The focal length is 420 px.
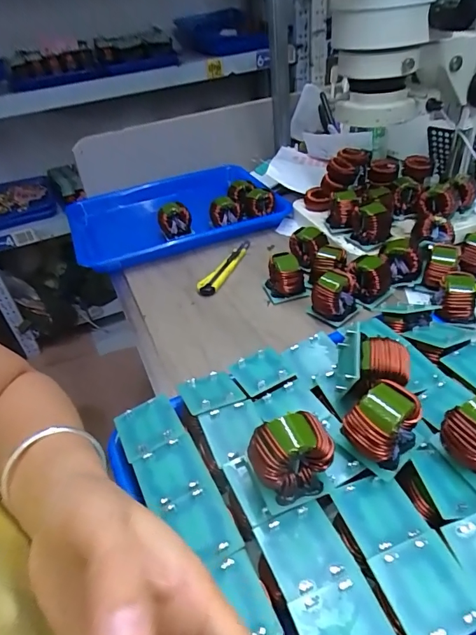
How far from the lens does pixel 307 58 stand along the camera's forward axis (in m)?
1.52

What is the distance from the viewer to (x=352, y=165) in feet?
2.05

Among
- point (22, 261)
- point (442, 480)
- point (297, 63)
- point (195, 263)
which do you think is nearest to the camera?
point (442, 480)

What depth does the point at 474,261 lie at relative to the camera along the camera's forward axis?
49.6 cm

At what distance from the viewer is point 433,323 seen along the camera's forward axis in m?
0.40

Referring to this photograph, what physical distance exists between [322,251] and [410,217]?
16.1 cm

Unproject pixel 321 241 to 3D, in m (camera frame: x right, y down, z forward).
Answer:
(0.107, -0.098, 0.543)

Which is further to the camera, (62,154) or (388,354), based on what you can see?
(62,154)

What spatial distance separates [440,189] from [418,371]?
0.31 meters

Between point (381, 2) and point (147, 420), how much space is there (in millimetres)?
469

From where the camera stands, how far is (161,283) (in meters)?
0.58

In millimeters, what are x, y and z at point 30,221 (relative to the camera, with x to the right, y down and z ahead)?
(-700, -322, 1416)

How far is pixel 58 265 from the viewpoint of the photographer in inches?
65.77

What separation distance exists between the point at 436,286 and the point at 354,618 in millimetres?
376

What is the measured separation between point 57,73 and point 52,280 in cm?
75.2

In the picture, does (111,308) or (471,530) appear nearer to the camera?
(471,530)

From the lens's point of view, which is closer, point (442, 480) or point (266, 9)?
point (442, 480)

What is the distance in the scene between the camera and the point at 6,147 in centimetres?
169.9

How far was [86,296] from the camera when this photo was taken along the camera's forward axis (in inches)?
65.90

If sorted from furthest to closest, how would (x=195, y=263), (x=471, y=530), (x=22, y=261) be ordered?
1. (x=22, y=261)
2. (x=195, y=263)
3. (x=471, y=530)

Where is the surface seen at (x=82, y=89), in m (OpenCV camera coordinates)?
(-0.482, -0.707, 1.303)

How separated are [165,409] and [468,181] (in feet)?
1.66

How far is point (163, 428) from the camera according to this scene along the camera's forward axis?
1.046 feet
